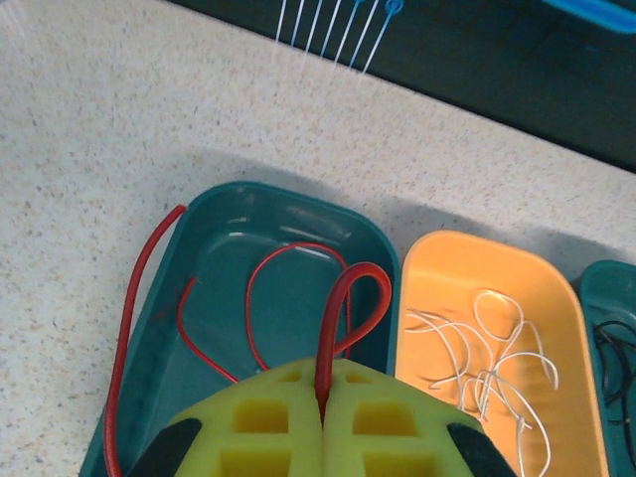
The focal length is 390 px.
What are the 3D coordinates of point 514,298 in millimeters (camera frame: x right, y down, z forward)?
(185, 57, 363)

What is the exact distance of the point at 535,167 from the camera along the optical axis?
476 mm

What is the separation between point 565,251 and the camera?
43.2 centimetres

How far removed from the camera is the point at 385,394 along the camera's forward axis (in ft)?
0.238

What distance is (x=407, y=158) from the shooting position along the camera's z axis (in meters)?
0.428

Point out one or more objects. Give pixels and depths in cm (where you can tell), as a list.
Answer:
- orange tray (447, 273): 36.1 cm
- desk (119, 119): 35.5 cm
- red cable (350, 298)
- whitish cables (497, 363)

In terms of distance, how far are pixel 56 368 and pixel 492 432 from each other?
339 mm

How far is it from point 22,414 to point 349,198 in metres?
0.304

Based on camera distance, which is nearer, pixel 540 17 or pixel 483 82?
pixel 540 17

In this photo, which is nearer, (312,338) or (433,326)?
(312,338)

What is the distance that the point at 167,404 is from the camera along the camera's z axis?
268mm

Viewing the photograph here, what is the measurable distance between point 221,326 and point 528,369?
10.59 inches

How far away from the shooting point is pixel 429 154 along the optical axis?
1.440 ft

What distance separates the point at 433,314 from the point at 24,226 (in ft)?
1.137

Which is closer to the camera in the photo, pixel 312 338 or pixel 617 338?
pixel 312 338

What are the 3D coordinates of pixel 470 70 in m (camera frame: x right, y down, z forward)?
(0.177, -0.194, 0.444)

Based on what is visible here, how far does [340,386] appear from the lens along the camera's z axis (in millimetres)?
76

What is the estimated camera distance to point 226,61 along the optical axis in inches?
16.48
